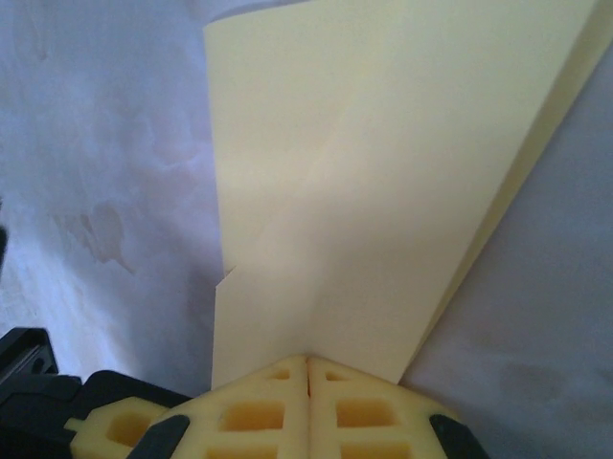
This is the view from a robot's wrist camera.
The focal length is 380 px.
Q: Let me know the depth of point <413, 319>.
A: The distance from the camera to point <413, 319> is 0.070 m.
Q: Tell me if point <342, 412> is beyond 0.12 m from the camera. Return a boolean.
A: false
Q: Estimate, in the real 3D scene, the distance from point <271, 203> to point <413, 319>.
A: The vector from point <271, 203> to point <413, 319> has a length of 0.039 m.
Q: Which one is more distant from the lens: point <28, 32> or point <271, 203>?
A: Out of point <28, 32> and point <271, 203>, the one further from the camera is point <28, 32>.
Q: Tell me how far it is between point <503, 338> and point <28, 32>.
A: The distance separating point <503, 338> and point <28, 32> is roughly 0.203 m.
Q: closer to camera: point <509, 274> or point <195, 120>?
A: In the depth comparison of point <509, 274> and point <195, 120>, the closer one is point <509, 274>.
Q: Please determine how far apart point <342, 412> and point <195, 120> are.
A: The real-world distance between point <342, 412> and point <195, 120> is approximately 0.078 m.
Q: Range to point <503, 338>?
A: From where the picture was taken, point <503, 338> is about 0.061 m away.
